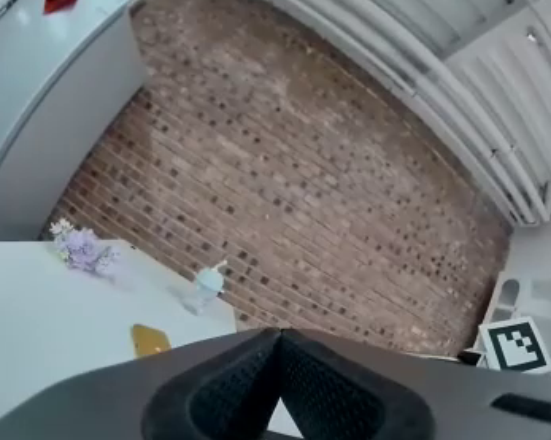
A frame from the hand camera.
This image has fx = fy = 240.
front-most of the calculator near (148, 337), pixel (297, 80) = the calculator near (148, 337)
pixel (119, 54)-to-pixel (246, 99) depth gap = 2 ft
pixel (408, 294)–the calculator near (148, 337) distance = 6 ft
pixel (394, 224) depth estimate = 5 ft
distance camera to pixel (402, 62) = 4 ft
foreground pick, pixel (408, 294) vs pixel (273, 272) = pixel (273, 272)
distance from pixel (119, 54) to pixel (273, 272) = 4 ft
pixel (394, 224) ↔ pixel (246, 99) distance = 4 ft
